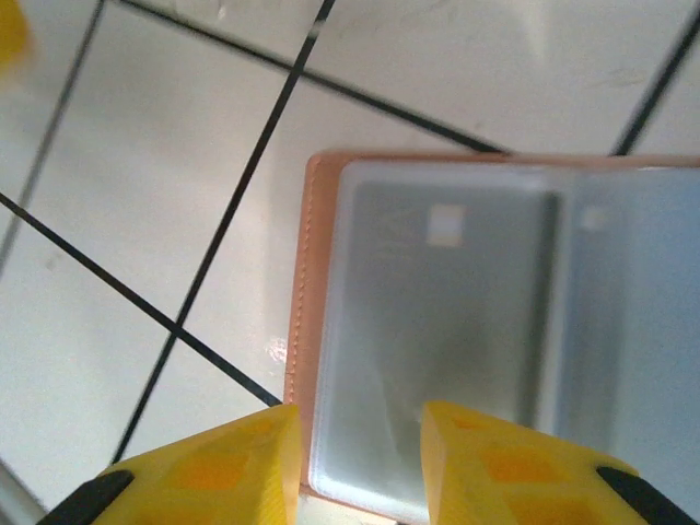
point [348, 236] camera range (cm): 12.8
true distance point [446, 462] to point [370, 20] (cm): 12.8
point [48, 479] distance from viewpoint (cm): 17.6
camera proximity point [446, 462] vs point [30, 488]: point [446, 462]
distance point [404, 267] to point [92, 323] (cm): 13.0
point [48, 479] to point [348, 236] dist (cm): 16.4
